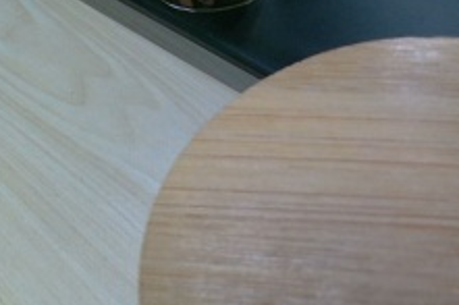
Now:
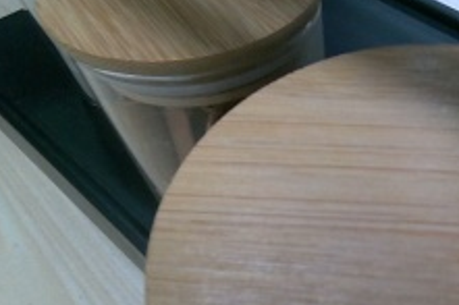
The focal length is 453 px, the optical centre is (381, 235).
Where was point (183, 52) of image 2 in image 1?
out of view
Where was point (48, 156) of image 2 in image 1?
out of view
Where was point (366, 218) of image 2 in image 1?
moved
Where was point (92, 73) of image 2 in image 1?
out of view
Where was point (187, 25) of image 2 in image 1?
out of view
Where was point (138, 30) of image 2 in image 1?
out of view
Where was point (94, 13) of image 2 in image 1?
out of view
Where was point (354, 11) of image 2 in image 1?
out of view
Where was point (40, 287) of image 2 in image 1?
[66, 43]
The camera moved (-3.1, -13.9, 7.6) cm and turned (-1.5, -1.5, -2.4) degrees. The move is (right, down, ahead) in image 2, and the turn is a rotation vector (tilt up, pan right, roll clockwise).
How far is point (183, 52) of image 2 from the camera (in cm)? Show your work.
Same point in image 1: out of view, so can't triangulate
Depth by eye: about 9.5 cm
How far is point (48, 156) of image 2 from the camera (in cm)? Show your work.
Same point in image 1: out of view, so can't triangulate
Depth by eye: about 18.4 cm
